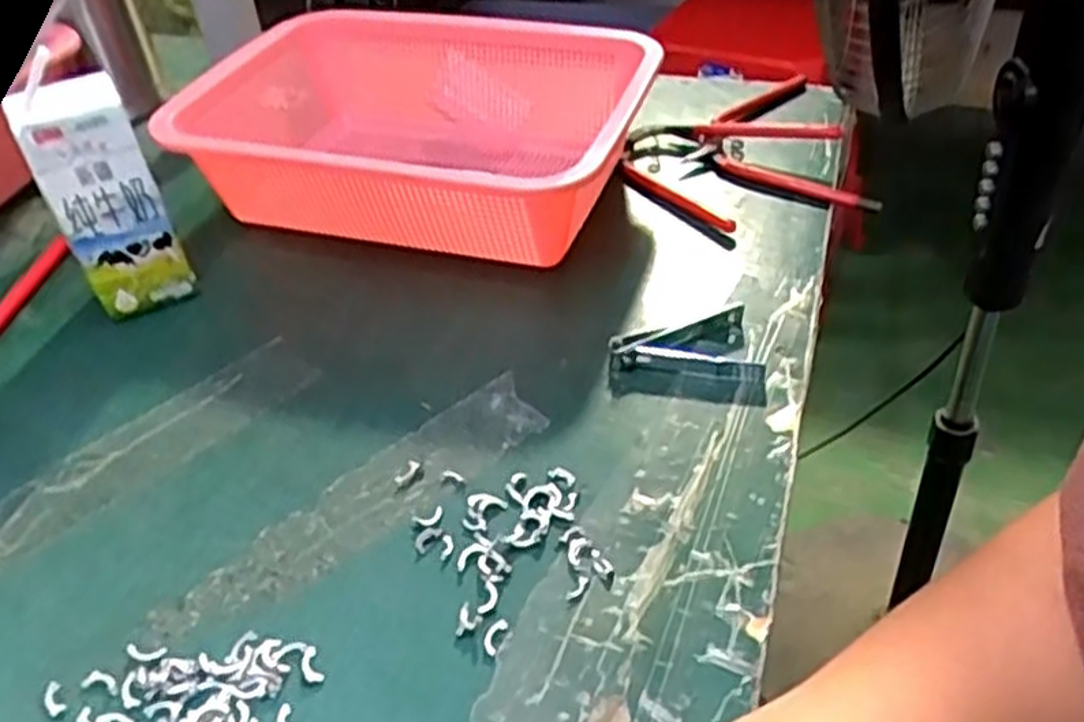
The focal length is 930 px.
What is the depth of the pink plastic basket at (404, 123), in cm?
56.8
